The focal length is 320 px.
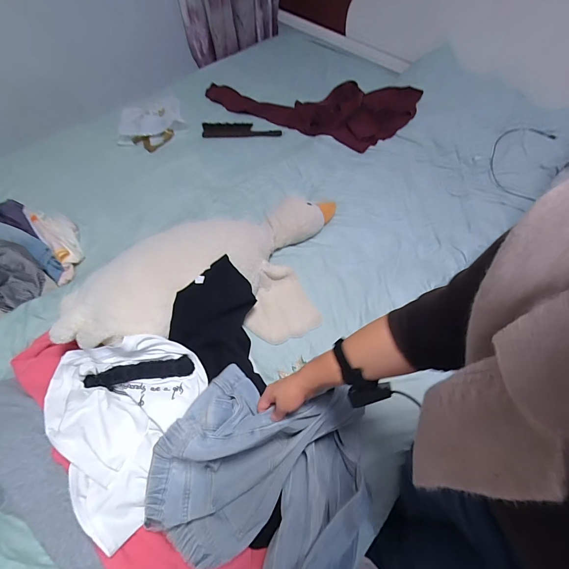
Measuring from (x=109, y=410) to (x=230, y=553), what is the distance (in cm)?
36.9

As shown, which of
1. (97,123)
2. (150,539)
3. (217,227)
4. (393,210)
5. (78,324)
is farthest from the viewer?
(97,123)

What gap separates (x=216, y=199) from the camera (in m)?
1.225

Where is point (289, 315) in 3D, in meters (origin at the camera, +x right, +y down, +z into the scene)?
(0.014, 0.091, 0.938)

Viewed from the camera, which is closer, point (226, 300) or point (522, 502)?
point (522, 502)

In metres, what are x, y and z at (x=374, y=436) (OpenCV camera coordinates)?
(0.223, 0.379, 0.806)

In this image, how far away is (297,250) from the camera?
41.17 inches

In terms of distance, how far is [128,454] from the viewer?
64.8cm

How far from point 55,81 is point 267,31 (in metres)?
1.255

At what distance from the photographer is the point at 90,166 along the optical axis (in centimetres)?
142.2

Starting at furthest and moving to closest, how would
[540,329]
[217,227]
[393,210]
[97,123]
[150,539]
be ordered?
[97,123] → [393,210] → [217,227] → [150,539] → [540,329]

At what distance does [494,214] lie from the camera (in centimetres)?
122.5

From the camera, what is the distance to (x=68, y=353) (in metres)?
0.750

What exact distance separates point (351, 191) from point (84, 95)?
126.0cm

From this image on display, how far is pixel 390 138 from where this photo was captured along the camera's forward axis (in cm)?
142.6

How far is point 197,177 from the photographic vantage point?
4.309 ft

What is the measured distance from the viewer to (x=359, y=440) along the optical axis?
0.785 metres

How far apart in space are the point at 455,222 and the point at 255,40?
5.495ft

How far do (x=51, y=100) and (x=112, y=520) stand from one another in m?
1.564

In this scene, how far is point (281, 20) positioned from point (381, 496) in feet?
7.917

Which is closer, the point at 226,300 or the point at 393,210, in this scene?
the point at 226,300

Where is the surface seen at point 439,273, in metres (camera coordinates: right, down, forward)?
(0.506, -0.036, 1.055)

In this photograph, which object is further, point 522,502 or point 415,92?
point 415,92
